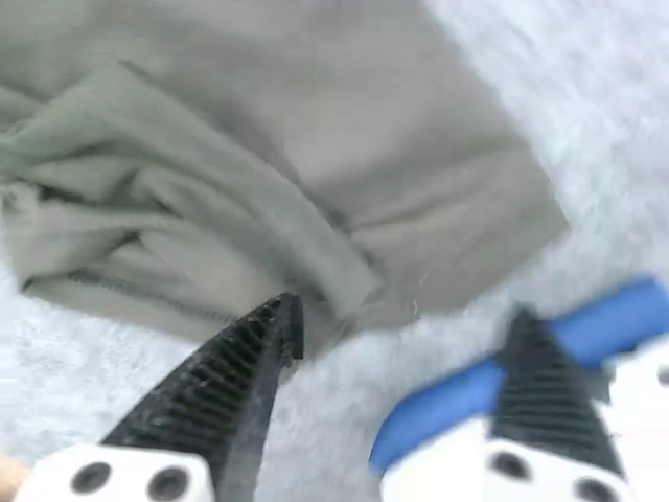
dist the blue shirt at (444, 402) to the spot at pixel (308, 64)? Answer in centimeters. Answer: 14.4 centimeters.
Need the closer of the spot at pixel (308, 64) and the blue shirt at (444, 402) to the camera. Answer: The spot at pixel (308, 64).
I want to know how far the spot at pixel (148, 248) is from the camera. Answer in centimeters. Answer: 18.0 centimeters.
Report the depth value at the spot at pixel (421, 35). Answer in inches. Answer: 6.3 inches.
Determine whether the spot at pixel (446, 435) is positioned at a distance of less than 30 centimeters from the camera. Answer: Yes.
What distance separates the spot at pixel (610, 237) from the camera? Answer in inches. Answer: 7.6 inches.
